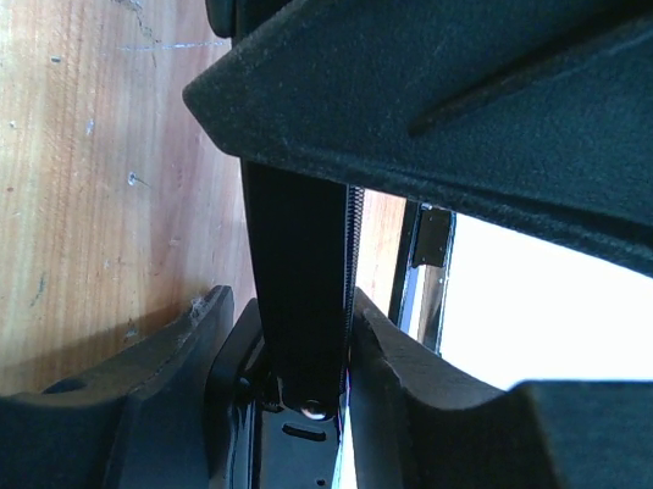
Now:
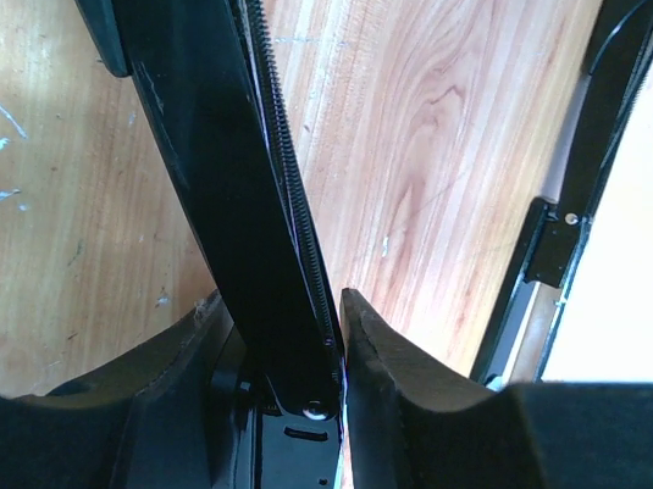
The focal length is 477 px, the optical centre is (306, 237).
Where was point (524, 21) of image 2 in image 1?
hidden
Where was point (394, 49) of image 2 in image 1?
hidden
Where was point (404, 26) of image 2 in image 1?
hidden
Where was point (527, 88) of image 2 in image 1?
hidden
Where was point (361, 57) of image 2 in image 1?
hidden
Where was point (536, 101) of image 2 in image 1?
hidden
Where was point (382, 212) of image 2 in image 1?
hidden
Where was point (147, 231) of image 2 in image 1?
[111, 255]
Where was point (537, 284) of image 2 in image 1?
[422, 268]
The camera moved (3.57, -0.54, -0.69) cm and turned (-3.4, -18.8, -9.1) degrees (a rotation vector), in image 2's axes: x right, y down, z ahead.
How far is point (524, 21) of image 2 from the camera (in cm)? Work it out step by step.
In image 1: hidden, so can't triangulate
Depth by eye ≈ 21.3 cm
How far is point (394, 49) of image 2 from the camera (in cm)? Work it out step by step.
In image 1: hidden, so can't triangulate
Depth by eye ≈ 16.6 cm
